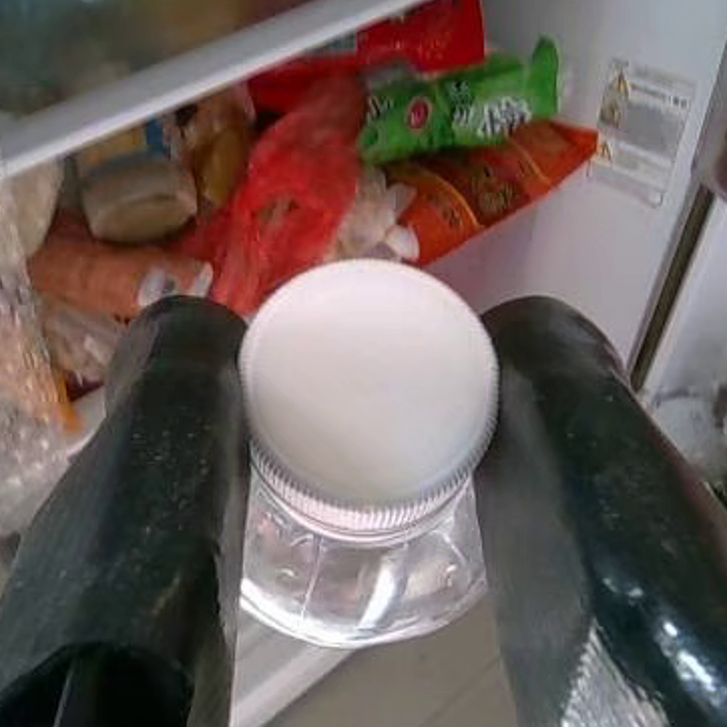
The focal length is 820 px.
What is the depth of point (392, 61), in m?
0.57
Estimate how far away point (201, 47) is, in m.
0.44
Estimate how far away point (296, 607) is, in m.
0.11
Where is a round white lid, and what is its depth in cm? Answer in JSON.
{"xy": [368, 364], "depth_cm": 8.7}
